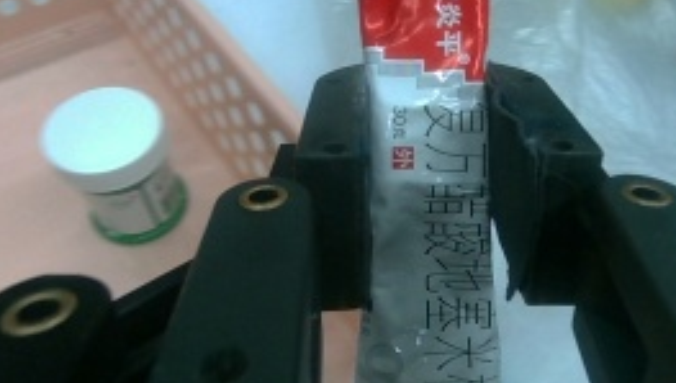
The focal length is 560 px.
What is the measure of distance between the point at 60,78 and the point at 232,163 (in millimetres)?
110

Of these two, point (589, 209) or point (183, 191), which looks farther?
point (183, 191)

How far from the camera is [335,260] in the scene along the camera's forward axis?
86mm

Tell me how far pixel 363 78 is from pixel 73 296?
0.057 metres

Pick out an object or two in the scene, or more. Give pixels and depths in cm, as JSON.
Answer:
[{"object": "red-and-silver tube", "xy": [425, 160], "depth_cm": 9.6}]

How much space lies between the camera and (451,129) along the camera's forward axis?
9.3cm

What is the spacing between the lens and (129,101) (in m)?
0.214

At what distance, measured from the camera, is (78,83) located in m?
0.290

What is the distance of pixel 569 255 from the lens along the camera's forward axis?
80 mm

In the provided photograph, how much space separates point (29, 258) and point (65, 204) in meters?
0.026

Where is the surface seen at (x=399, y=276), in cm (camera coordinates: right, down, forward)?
(1.1, 1.4, 9.7)

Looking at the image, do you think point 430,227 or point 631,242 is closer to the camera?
point 631,242

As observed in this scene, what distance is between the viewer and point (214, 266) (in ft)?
0.217

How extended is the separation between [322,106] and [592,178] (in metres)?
0.045

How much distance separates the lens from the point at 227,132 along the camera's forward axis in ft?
0.777

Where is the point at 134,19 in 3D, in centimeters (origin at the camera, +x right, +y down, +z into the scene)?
(-9.7, -8.3, 27.4)

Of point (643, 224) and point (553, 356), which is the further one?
point (553, 356)

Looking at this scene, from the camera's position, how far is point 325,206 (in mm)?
83
